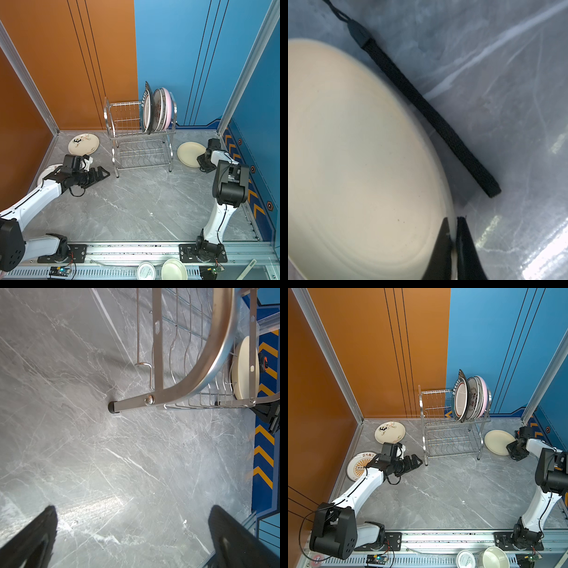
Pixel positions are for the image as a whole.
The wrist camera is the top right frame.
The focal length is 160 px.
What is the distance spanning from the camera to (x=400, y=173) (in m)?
0.12

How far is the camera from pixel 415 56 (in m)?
0.10

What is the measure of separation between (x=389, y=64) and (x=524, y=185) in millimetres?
106

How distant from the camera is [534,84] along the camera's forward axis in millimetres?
68

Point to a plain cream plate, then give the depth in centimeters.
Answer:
[337, 155], 14.1 centimeters

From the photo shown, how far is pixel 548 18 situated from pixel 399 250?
169mm

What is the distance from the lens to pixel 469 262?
6.1 centimetres

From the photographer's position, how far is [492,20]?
7.1 cm

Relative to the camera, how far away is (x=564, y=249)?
78mm

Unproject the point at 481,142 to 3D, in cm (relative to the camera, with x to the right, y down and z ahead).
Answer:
(3.2, 0.1, 8.8)

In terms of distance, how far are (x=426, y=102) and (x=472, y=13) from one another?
0.164ft

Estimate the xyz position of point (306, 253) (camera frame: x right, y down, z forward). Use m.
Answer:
(-0.112, 0.101, 0.174)

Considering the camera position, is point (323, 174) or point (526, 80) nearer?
point (526, 80)

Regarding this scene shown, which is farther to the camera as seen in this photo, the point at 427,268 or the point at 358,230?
the point at 358,230

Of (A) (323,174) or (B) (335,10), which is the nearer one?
(B) (335,10)

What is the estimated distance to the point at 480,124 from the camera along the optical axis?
0.281 feet

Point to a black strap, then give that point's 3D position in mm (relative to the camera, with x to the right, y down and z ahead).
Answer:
(429, 113), at (2, -15, 98)

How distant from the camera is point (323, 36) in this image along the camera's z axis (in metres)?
0.13

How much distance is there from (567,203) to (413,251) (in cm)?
11.0
